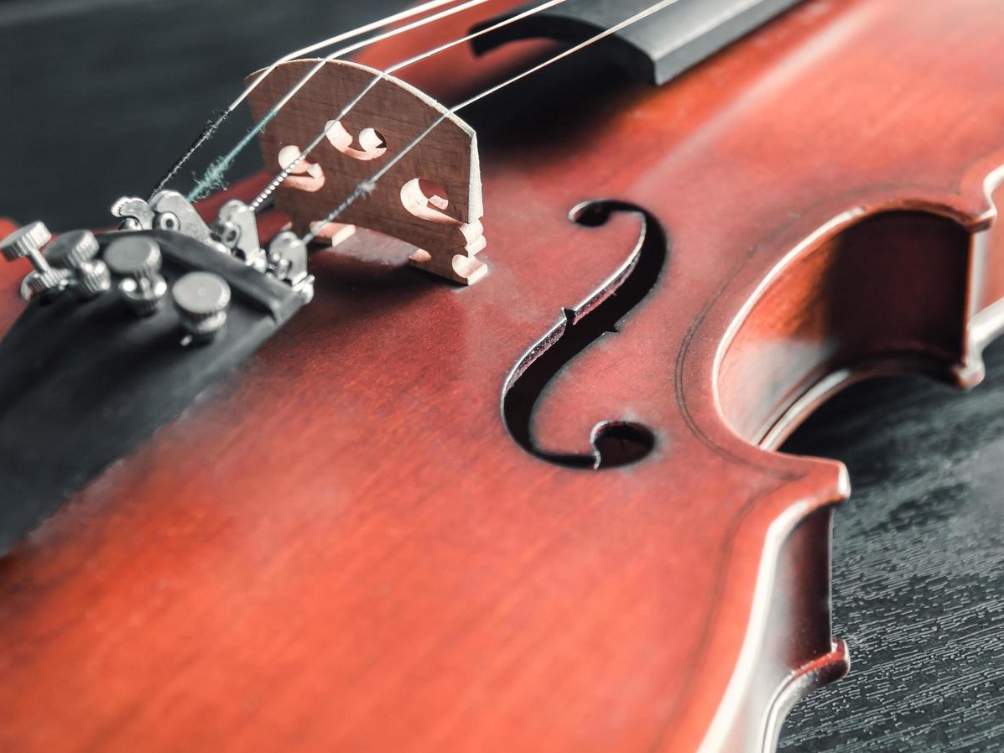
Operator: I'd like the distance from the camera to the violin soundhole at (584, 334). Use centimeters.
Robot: approx. 25.4 centimeters
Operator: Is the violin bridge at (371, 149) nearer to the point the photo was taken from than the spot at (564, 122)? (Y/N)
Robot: Y
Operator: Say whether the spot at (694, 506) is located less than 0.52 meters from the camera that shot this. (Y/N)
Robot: Y
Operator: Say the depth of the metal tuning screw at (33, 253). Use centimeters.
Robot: approx. 22.4 centimeters
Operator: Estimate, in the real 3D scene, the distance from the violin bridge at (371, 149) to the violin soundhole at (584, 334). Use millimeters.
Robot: approx. 42 millimeters
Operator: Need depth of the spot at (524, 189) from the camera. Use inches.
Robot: approx. 11.0 inches
